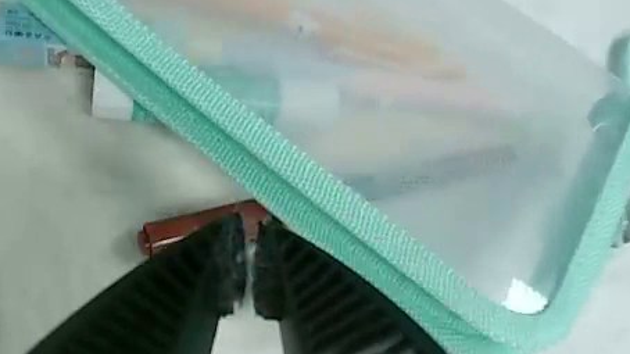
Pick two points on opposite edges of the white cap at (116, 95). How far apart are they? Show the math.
Actual size ≈ 1.2 cm
Edge pixels: (92, 93), (130, 97)
Size in pixels = √((130 − 92)² + (97 − 93)²) = 38 px
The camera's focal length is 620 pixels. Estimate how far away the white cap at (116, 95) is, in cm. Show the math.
Distance = focal length × actual size / size in pixels = 620 × 1.2 / 38 = 19.6 cm
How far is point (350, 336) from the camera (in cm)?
9.7
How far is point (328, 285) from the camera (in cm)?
11.2
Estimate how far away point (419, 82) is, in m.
0.250
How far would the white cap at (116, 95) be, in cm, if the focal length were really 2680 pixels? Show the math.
Distance = focal length × actual size / size in pixels = 2680 × 1.2 / 38 = 84.6 cm
